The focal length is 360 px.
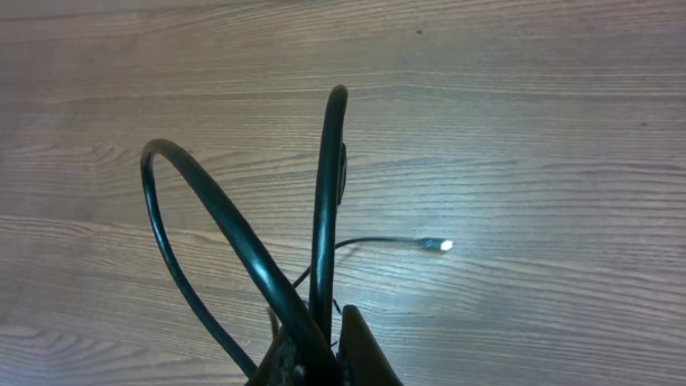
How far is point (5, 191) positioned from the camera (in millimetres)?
596

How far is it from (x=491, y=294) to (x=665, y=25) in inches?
15.59

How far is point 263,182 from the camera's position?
1.665 feet

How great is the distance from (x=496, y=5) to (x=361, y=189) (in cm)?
31.7

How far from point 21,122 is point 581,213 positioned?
0.879 metres

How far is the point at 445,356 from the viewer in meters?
0.415

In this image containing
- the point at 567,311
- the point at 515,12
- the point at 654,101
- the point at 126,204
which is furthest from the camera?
the point at 126,204

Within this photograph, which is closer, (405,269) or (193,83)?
(405,269)

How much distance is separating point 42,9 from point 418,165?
77.9 cm

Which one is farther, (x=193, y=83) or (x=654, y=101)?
(x=193, y=83)

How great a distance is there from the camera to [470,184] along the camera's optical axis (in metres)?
0.452

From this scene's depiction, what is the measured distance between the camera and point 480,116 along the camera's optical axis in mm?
470

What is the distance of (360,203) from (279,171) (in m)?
0.124

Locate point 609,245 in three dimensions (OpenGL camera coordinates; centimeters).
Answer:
(29.8, -5.8, -40.9)

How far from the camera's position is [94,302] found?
1.696ft

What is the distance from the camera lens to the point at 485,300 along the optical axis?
0.420 m

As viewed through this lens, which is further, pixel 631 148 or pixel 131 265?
pixel 131 265

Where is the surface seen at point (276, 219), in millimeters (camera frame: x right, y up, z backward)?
(-90, -35, -491)

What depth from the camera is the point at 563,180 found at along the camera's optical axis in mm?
433

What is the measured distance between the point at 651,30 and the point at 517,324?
0.398 m

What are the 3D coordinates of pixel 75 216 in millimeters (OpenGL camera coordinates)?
(-419, -36, -557)

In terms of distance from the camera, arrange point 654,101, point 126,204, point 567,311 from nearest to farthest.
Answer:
point 567,311 < point 654,101 < point 126,204

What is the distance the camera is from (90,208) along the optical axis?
0.555 meters
